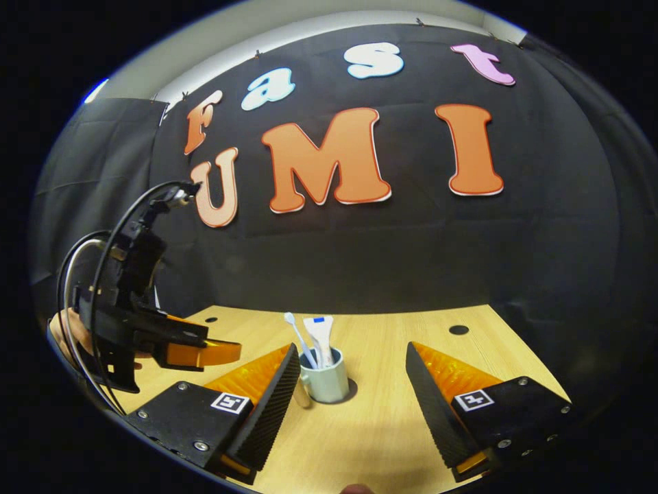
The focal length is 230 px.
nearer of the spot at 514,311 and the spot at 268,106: The spot at 514,311
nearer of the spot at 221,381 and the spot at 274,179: The spot at 221,381
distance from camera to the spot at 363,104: 50.8 cm
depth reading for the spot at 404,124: 48.7 cm
